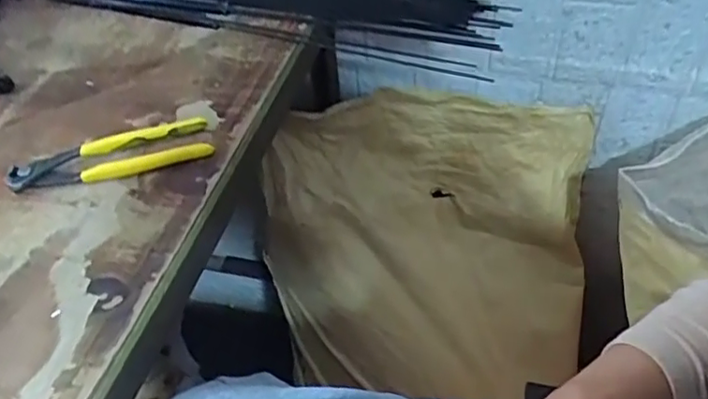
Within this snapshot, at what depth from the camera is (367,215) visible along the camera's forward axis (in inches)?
30.57

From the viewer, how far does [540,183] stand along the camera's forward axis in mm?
741

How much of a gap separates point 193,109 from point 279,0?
17.6 cm

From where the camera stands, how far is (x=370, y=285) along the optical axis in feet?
2.549

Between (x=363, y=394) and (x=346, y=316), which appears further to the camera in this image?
(x=346, y=316)

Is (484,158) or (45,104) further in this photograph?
(484,158)

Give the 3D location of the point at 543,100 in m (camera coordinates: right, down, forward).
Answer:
(0.220, -0.115, 0.714)

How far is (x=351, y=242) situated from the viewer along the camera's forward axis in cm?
76.5

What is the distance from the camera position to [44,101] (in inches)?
22.89

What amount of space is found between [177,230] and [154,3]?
313mm

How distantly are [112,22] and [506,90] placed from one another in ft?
1.443

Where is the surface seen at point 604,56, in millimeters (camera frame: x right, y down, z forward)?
(278, -159, 683)

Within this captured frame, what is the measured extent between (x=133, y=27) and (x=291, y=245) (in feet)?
1.071

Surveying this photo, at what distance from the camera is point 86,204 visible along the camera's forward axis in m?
0.494

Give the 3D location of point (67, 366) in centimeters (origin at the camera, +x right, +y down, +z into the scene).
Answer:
(-18.2, 10.7, 39.5)

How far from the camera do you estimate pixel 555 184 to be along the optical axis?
751 mm

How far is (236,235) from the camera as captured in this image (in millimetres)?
1082

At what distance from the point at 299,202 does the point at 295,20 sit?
0.800 feet

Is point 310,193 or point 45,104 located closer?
point 45,104

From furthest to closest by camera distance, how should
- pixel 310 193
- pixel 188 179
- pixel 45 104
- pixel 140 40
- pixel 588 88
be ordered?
pixel 310 193 → pixel 588 88 → pixel 140 40 → pixel 45 104 → pixel 188 179

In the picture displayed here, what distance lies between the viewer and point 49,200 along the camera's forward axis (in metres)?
0.500

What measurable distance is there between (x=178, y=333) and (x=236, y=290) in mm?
129

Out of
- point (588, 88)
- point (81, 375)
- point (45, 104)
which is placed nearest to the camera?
point (81, 375)
